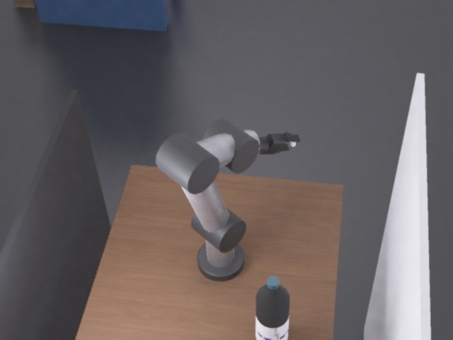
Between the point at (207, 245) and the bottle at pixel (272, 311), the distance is 0.36 m.
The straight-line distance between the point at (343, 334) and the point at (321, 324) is 1.05 m.
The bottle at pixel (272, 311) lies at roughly 1.90 m from the camera.
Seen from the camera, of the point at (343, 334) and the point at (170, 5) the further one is the point at (170, 5).
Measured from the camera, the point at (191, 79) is 4.23 m away.
